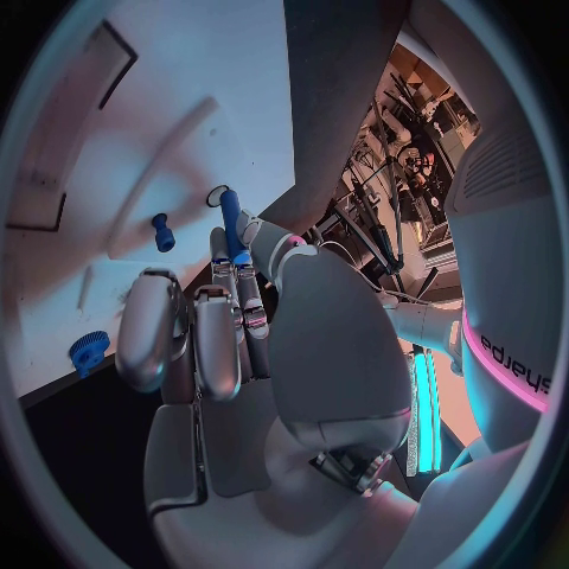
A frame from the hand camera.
<question>Depth of the point at (263, 128) from the viewer?</question>
<answer>10.1cm</answer>
<question>How far is the point at (172, 147) from me, looking through this camera?</question>
<answer>6.4cm</answer>
<question>Estimate depth: the point at (212, 123).</question>
<answer>7.1cm</answer>
<question>I need to know if the point at (250, 179) is closer than 6cm to the camera. Reply YES or NO.</question>
<answer>NO</answer>
